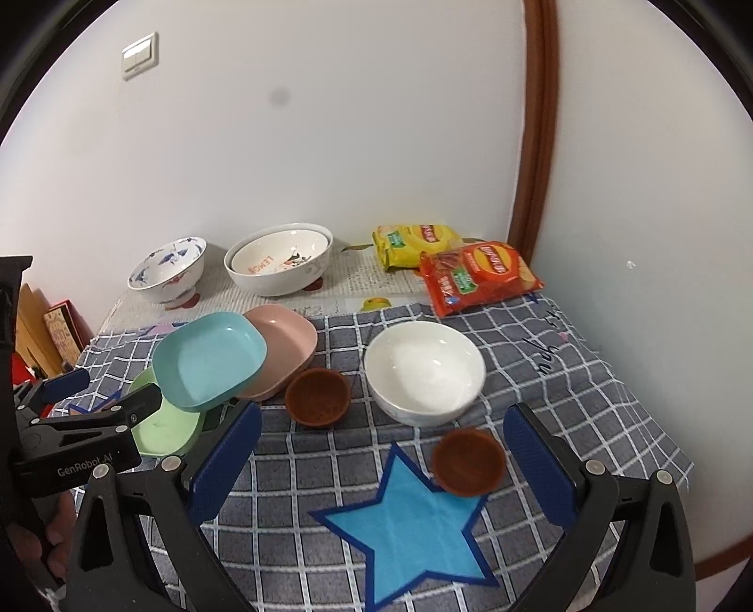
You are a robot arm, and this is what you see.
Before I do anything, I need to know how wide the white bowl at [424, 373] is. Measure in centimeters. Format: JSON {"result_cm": 12.1}
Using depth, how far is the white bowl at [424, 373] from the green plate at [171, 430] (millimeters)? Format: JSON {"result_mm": 321}
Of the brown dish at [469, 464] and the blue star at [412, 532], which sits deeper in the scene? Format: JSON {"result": "brown dish"}
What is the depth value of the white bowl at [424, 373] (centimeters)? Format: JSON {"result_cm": 32.8}
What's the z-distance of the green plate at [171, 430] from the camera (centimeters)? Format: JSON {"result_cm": 26.6}
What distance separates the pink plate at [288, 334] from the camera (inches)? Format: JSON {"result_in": 15.1}
